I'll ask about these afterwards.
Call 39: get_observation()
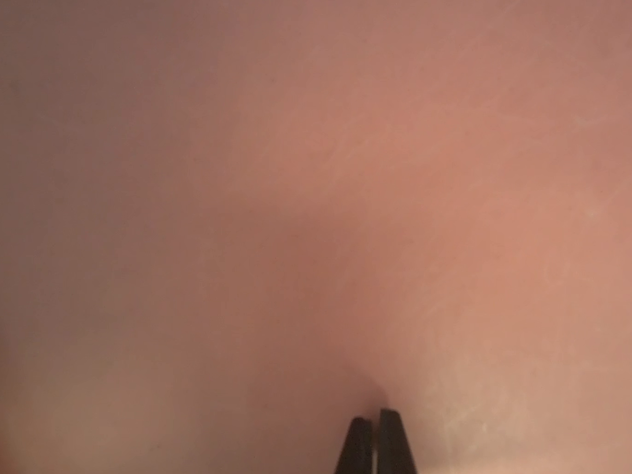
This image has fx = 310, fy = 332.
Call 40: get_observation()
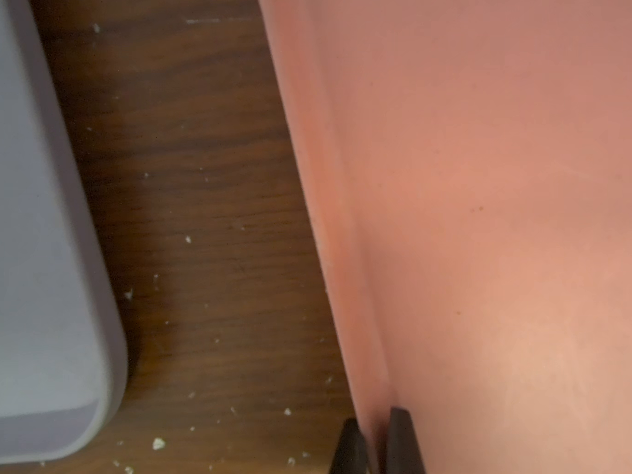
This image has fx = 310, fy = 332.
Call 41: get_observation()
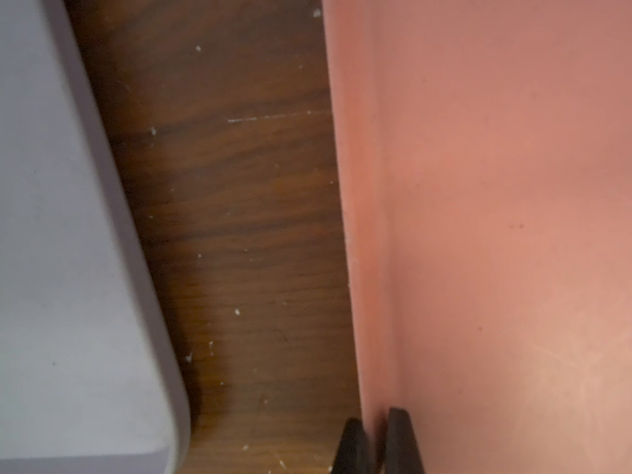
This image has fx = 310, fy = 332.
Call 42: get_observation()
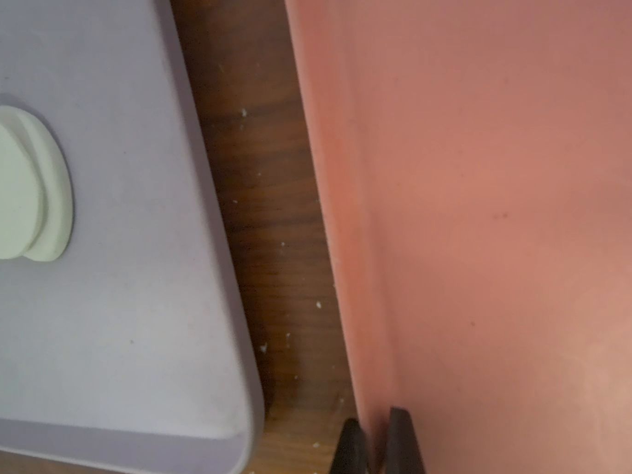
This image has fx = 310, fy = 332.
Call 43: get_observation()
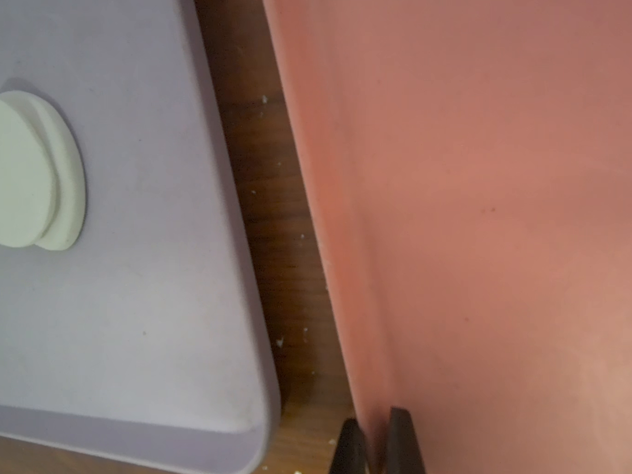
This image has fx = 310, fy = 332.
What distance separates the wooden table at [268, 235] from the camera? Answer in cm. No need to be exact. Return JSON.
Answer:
{"estimate_cm": 11}
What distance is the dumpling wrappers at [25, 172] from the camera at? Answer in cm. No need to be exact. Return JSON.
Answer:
{"estimate_cm": 15}
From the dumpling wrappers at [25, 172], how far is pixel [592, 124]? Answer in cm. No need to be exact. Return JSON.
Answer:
{"estimate_cm": 20}
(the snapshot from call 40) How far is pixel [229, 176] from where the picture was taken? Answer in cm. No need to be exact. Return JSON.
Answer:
{"estimate_cm": 10}
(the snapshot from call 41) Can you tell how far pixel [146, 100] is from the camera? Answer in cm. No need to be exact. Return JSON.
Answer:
{"estimate_cm": 11}
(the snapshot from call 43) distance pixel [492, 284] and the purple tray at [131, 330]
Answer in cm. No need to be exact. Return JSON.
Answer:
{"estimate_cm": 15}
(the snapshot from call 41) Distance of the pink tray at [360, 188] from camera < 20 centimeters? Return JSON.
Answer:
{"estimate": true}
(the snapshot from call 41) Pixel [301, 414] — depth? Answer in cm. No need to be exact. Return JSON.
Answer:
{"estimate_cm": 11}
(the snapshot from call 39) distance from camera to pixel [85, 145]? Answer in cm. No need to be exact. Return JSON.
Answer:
{"estimate_cm": 9}
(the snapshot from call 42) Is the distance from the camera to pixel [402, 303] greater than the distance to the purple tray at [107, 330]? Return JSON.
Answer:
{"estimate": false}
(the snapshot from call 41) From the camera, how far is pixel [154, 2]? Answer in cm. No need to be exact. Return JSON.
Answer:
{"estimate_cm": 10}
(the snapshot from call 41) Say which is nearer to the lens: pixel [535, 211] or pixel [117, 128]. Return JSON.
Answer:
{"estimate": "pixel [535, 211]"}
